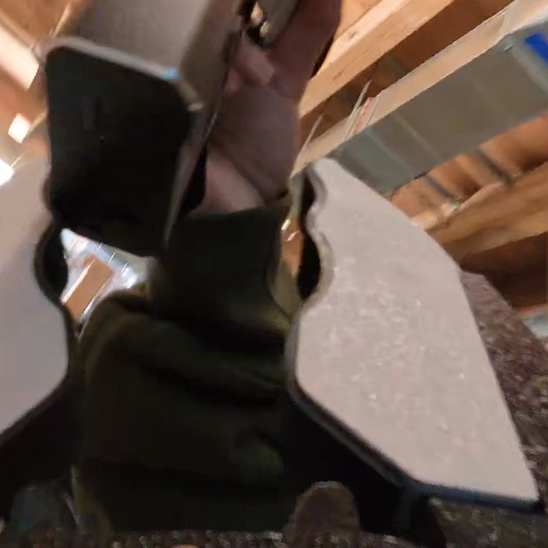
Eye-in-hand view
Please report the distance between the lens and the spot at (x=472, y=166). No need to be exact.
329 cm
The spot at (x=66, y=220) and the spot at (x=468, y=178): which of them is farther from the lens?
The spot at (x=468, y=178)
I'm wondering how far the spot at (x=66, y=220) is from the spot at (x=472, y=166). No need to be exact.
344 cm
How far does the spot at (x=90, y=541) lie from the point of view of this shot? No need to be exact.
5 cm
Give me the range from the camera to the spot at (x=149, y=401). No need to be exact.
21 cm
How far back from the lens is the spot at (x=147, y=433)? No need to be exact.
21 cm
